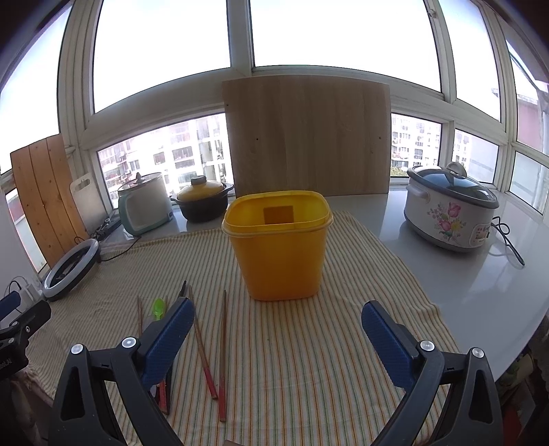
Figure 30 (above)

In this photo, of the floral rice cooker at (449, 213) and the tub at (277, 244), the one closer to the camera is the tub.
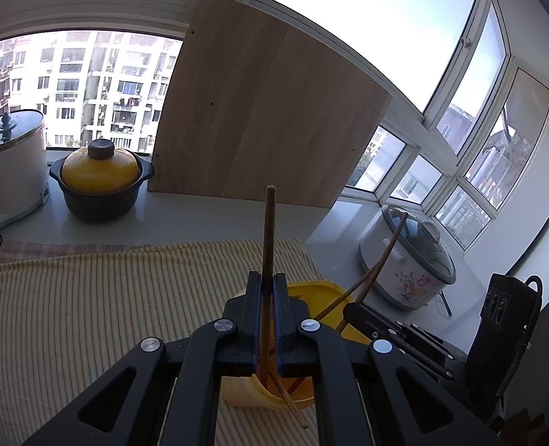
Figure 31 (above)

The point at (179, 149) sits 16.4 in from the camera.
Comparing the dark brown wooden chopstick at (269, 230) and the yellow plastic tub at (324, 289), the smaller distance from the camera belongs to the dark brown wooden chopstick.
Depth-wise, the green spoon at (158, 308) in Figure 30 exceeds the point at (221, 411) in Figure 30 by 5.2 in.
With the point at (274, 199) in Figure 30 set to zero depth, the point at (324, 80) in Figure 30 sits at 6.6 in.
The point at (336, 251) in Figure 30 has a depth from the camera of 16.6 in.
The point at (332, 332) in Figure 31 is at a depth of 2.9 in.
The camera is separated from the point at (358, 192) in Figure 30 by 27.4 in.
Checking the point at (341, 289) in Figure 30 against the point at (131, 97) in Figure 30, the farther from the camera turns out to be the point at (131, 97) in Figure 30.
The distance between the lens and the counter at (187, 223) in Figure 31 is 16.9 in.
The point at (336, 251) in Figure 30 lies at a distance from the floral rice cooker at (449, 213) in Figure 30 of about 10.7 in.
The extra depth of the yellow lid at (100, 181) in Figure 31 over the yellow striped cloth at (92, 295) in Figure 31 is 2.0 in.
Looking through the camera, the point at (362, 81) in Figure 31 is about 18.7 in away.
